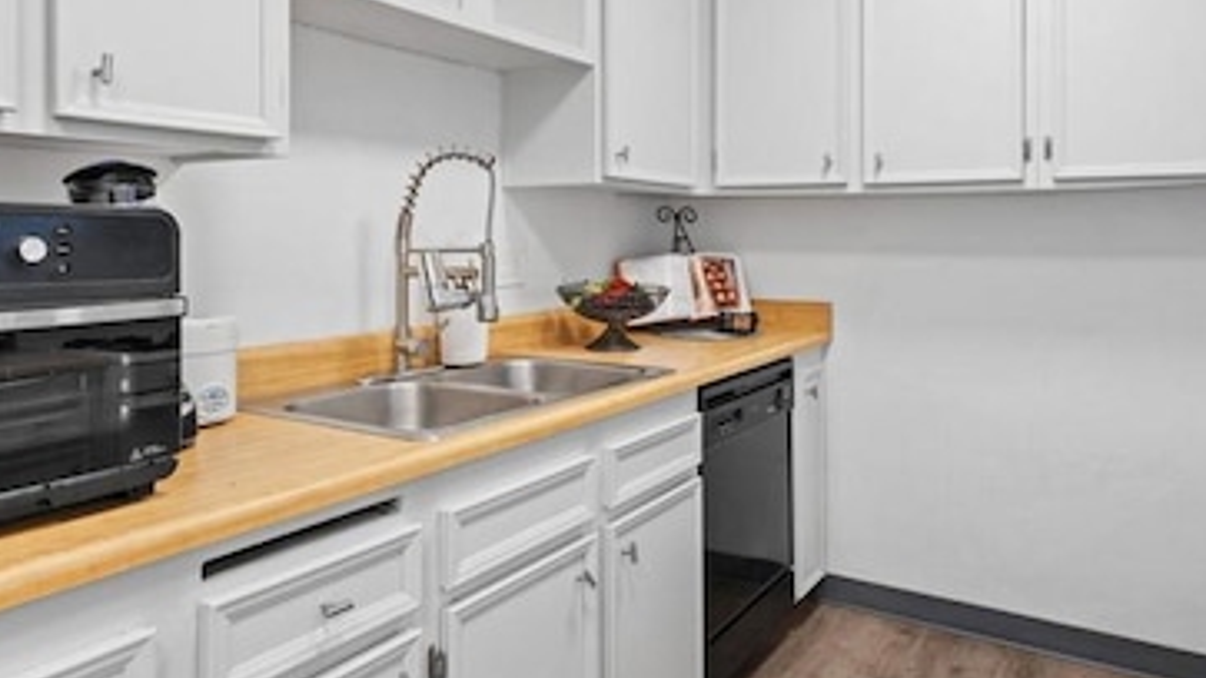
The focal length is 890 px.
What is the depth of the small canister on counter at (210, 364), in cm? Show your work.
Edge pixels: (208, 317), (212, 426)
Real size ≈ 18.7 cm
Size in the image = √((212 − 208)² + (426 − 317)²) = 109 px
Distance from the camera = focal length × real size / size in the image = 890 × 18.7 / 109 = 152.7 cm
